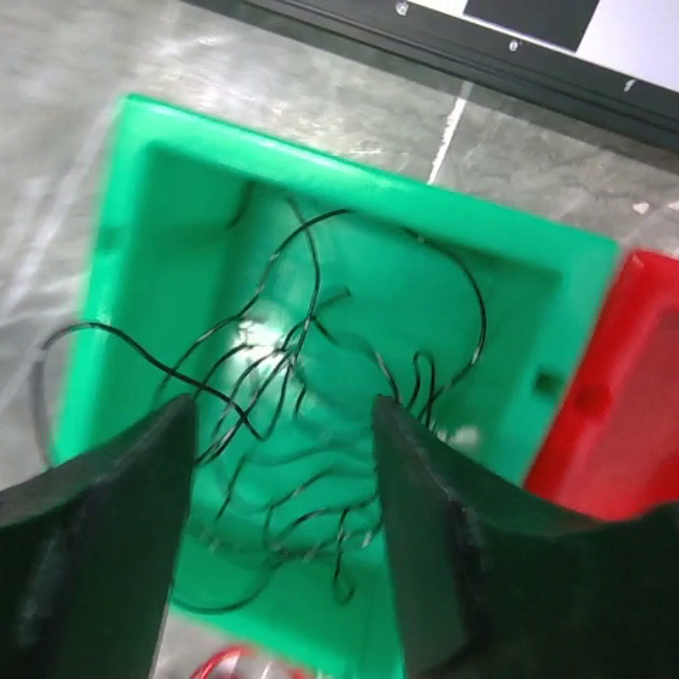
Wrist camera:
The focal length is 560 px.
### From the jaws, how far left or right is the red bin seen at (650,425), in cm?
right 13.0 centimetres

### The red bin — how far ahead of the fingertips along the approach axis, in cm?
2.2 centimetres

